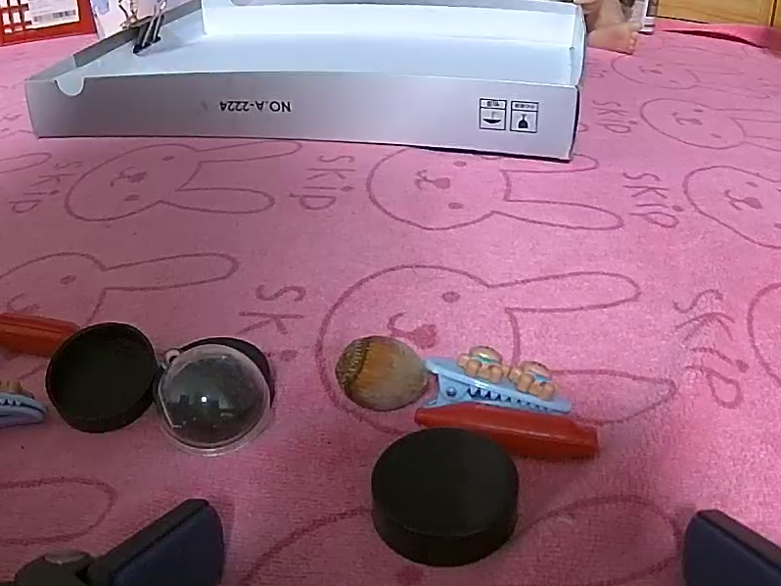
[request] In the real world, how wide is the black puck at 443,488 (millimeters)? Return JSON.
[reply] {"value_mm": 32}
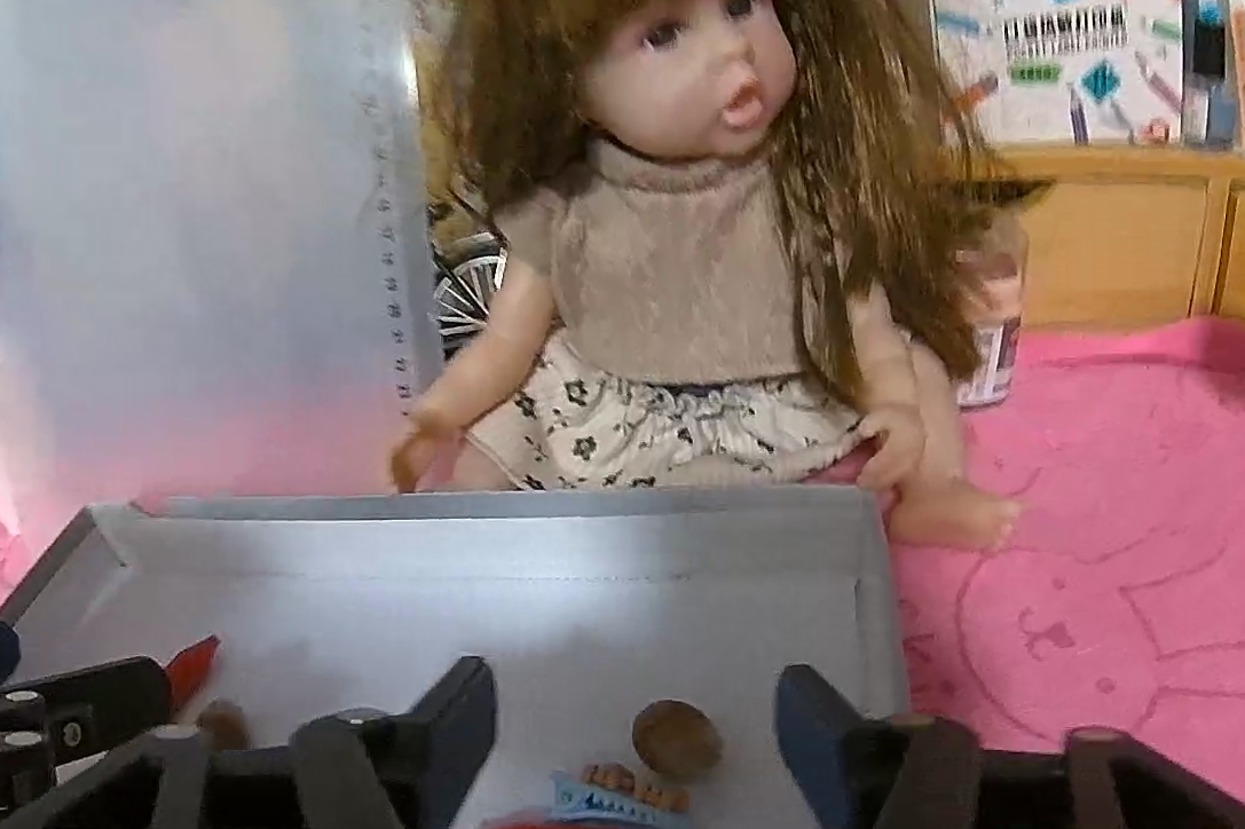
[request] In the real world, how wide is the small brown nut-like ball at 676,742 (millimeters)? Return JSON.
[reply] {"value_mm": 22}
